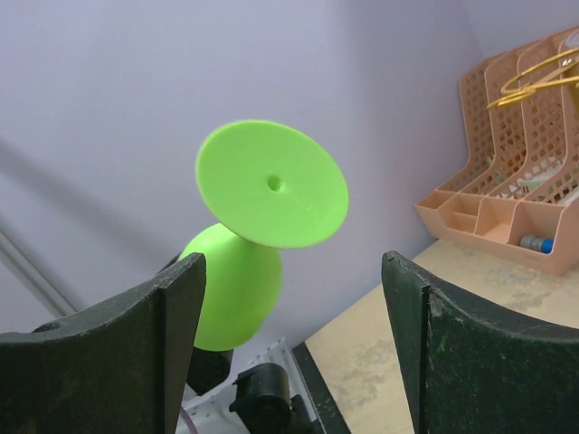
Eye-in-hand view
> What's the camera's distance to the spot at pixel 43,188 (millimetres)?
653
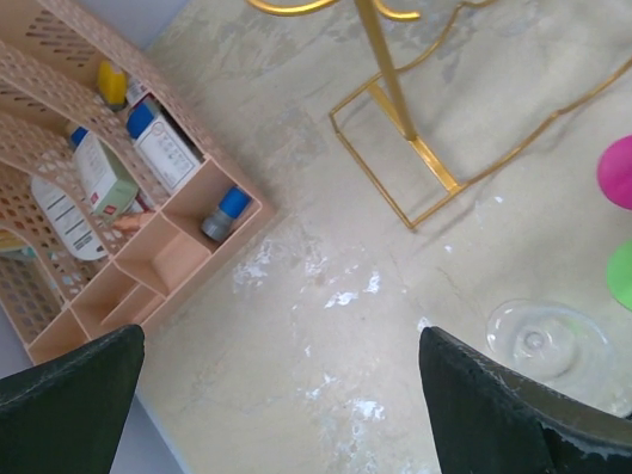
> What's the camera's distance to the spot at pixel 123,442 (millimetres)?
546
